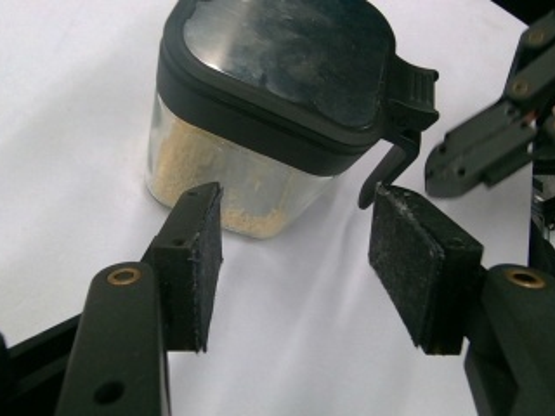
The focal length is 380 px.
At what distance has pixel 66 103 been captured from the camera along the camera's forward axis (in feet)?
0.587

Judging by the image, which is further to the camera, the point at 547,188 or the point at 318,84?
the point at 547,188

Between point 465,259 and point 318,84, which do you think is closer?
point 465,259

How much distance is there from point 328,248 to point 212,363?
0.268ft

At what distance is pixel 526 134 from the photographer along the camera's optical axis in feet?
0.464

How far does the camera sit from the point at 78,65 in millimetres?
191

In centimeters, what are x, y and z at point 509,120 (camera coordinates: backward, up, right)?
(-14.5, 3.3, 8.7)

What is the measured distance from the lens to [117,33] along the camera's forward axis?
0.682ft

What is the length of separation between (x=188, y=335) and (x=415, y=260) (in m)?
0.051

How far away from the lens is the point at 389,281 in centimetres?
9.7

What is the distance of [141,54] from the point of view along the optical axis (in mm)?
208

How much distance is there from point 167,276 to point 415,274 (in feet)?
0.171

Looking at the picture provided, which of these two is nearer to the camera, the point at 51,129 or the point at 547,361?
the point at 547,361

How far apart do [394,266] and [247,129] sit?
0.057m

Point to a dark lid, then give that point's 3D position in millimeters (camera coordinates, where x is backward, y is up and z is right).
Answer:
(283,52), at (-115, 48, 2)

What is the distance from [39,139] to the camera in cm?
16.6

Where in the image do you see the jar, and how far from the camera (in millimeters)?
(274,104), 107 millimeters

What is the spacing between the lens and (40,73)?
0.593ft

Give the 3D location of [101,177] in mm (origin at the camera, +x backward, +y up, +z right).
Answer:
(-170, 14, -81)
